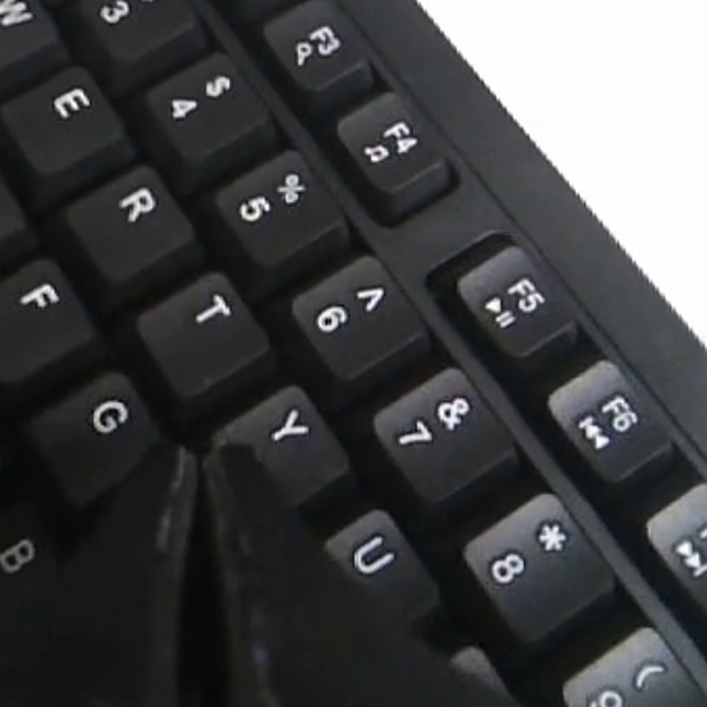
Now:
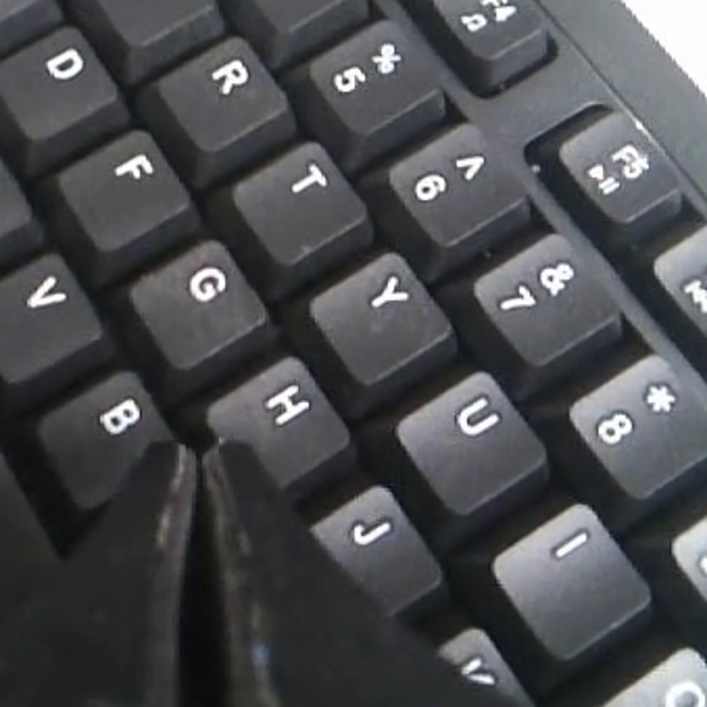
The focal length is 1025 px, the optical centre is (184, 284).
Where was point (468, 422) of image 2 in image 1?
[363, 561]
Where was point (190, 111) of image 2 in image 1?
[97, 238]
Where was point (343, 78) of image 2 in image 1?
[248, 207]
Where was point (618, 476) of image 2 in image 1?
[513, 617]
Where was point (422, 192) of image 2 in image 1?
[323, 324]
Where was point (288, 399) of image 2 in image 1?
hidden
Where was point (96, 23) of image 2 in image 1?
[6, 150]
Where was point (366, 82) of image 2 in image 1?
[271, 212]
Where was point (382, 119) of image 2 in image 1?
[286, 250]
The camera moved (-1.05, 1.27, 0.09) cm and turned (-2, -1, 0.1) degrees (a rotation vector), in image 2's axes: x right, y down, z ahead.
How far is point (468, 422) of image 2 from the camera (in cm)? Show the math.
Same point in image 1: (363, 561)
Lens distortion: small
Without the rotation = (363, 561) rotated by (2, 1, -0.1) degrees = (380, 523)
Shift in y = 523 - 422 = 101 px
Pixels from centre = 523 - 284 = 239 px
Depth = (focal length * move down - pixels from centre * move ahead) / shift = (1025 * 1.27 - 239 * 0.09) / 101 = (1301.75 - 21.51) / 101 = 1280.24 / 101 = 12.7 cm
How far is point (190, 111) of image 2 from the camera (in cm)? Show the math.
Same point in image 1: (97, 238)
Lens distortion: small
Without the rotation = (97, 238) rotated by (2, 1, -0.1) degrees = (115, 202)
Shift in y = 202 - 111 = 91 px
Pixels from centre = 202 - 284 = -82 px
Depth = (focal length * move down - pixels from centre * move ahead) / shift = (1025 * 1.27 - (-82) * 0.09) / 91 = (1301.75 - (-7.38)) / 91 = 1309.13 / 91 = 14.4 cm
